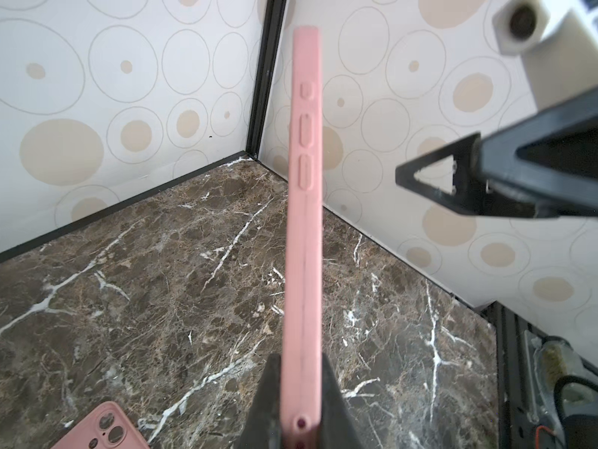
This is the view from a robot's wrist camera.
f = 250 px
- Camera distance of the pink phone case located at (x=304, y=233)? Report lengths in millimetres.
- 73 mm
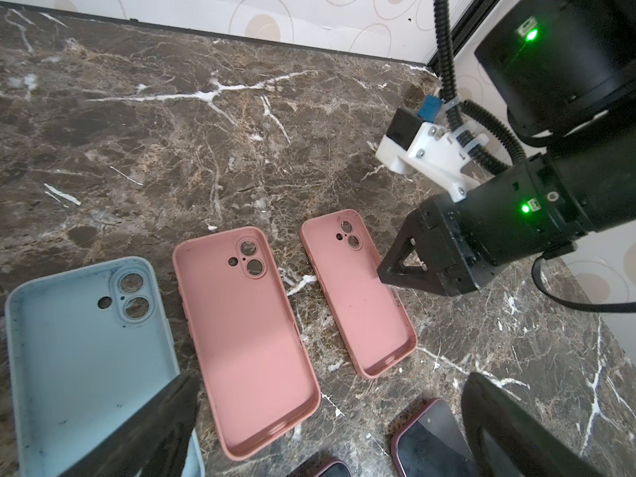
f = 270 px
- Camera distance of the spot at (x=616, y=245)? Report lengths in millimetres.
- 450 mm
